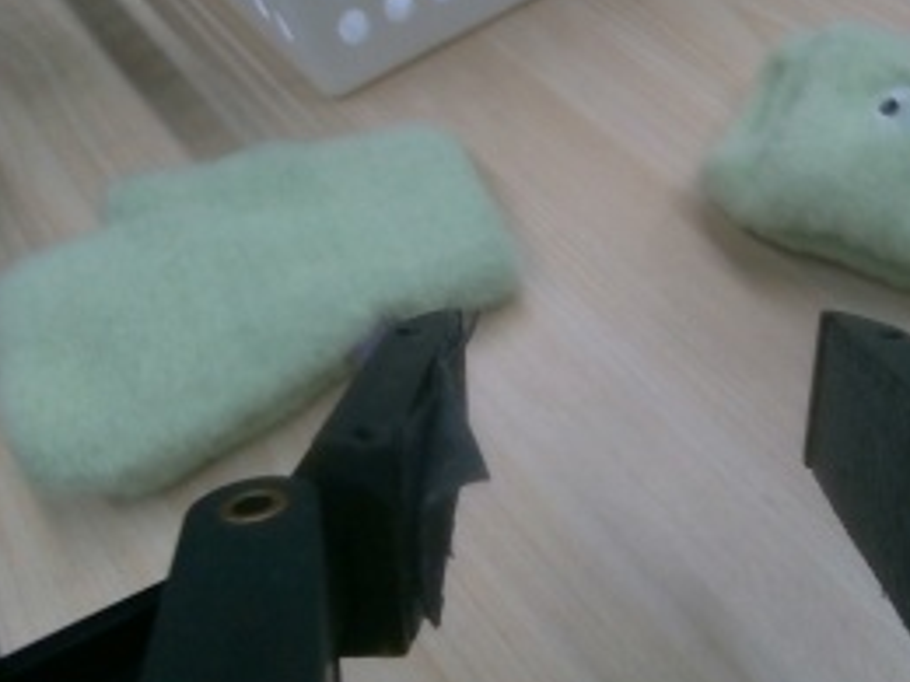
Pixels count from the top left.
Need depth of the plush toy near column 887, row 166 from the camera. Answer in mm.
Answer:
roughly 168 mm
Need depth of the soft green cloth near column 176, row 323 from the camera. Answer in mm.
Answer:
roughly 157 mm
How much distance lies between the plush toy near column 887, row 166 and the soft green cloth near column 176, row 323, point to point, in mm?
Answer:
roughly 156 mm
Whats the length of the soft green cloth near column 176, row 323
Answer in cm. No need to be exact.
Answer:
roughly 11 cm
